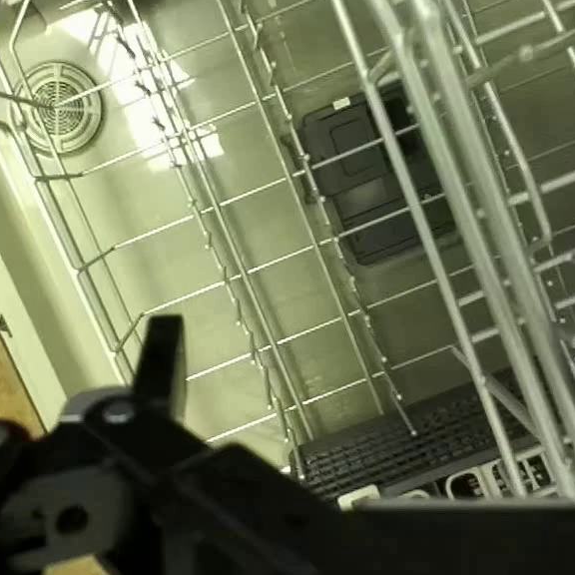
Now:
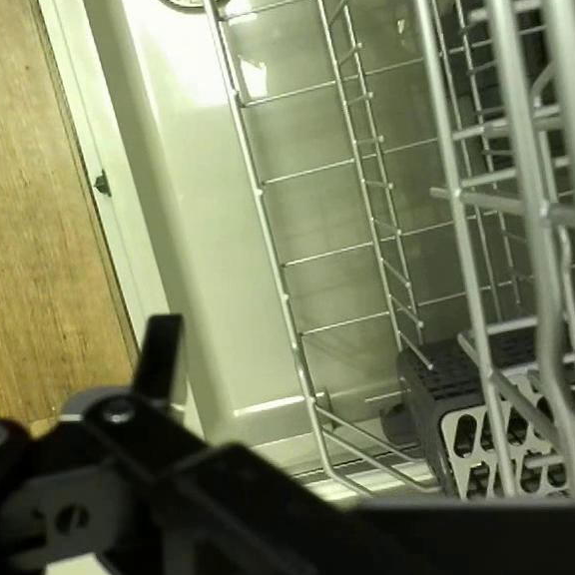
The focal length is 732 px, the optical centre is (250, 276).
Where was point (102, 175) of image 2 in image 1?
[1, 318]
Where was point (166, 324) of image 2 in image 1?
on the gripper
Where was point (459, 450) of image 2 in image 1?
hidden
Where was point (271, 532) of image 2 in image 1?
on the gripper
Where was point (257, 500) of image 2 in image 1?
on the gripper
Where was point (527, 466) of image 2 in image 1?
out of view
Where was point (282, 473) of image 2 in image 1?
on the gripper
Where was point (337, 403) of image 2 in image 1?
hidden
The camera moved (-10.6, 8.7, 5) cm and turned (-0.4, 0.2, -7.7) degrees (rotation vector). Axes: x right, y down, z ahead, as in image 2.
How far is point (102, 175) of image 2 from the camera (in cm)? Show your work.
Same point in image 1: (1, 318)
Lens distortion: small
Without the rotation = (1, 318) rotated by (0.4, -0.2, 7.7) degrees = (-5, 279)
Shift in x = -5 - 102 = -107 px
Pixels from centre = -5 - 250 = -255 px
Depth = (focal length * move right - pixels from centre * move ahead) / shift = (732 * (-10.6) - (-255) * 5) / (-107) = (-7759.2 - (-1275)) / (-107) = -6484.2 / (-107) = 60.6 cm
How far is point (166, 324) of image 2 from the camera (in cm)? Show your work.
Same point in image 1: it moves with the camera, so can't triangulate
Depth by eye: about 15.0 cm
